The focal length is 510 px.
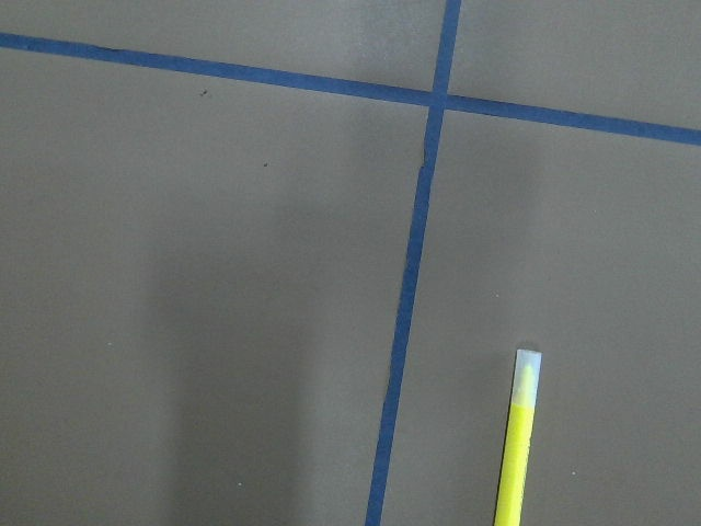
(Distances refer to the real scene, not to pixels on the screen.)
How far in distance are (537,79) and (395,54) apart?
97 mm

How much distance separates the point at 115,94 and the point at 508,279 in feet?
0.975

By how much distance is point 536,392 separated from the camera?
0.339 meters

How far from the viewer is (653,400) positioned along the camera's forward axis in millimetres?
339

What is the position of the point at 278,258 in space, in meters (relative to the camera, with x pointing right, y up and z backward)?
(-0.050, 0.002, -0.346)

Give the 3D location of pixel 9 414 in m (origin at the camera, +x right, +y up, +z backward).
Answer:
(-0.237, -0.106, -0.349)

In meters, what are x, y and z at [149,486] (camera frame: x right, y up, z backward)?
(-0.139, -0.154, -0.347)

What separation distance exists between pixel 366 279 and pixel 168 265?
0.447ft

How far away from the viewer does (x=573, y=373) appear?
0.340m

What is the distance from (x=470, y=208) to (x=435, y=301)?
0.067 metres

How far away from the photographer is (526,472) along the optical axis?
0.340m

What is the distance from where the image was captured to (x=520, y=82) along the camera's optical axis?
0.341 metres

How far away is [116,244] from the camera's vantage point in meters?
0.348

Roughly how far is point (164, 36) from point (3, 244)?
0.597 ft

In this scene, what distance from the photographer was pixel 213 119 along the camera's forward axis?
347mm

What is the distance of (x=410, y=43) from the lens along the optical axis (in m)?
0.343

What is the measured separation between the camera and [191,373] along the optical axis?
34.7 centimetres

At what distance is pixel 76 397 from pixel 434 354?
9.75 inches
